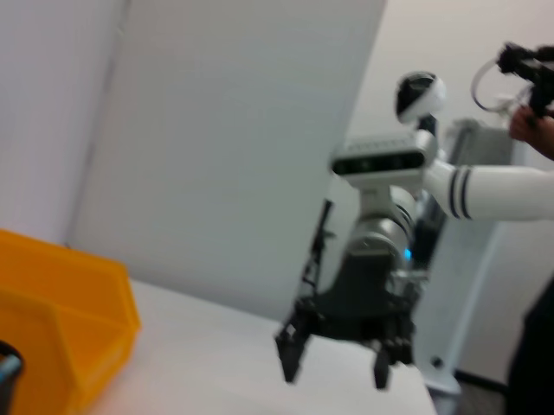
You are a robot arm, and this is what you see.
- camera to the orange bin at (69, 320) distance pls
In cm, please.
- I'd estimate 54.2 centimetres.
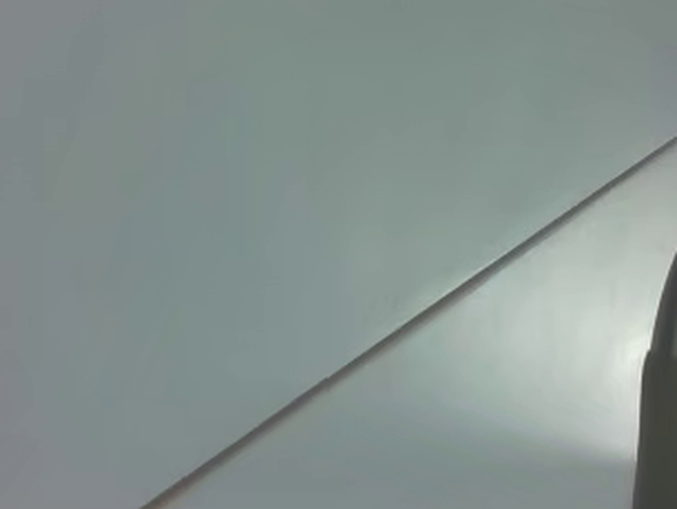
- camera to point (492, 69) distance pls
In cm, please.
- I'd estimate 63.1 centimetres.
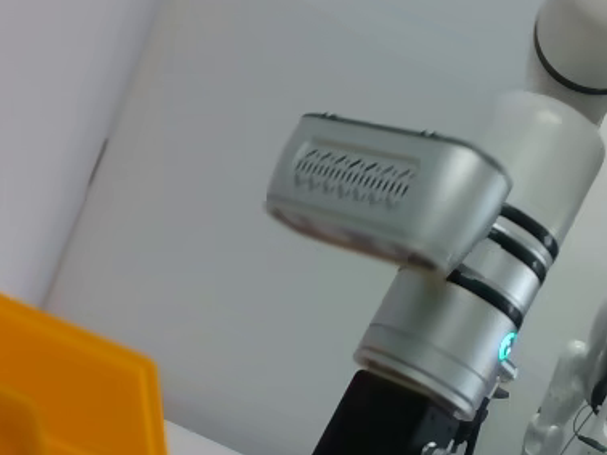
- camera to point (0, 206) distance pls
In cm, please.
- I'd estimate 78.1 centimetres.
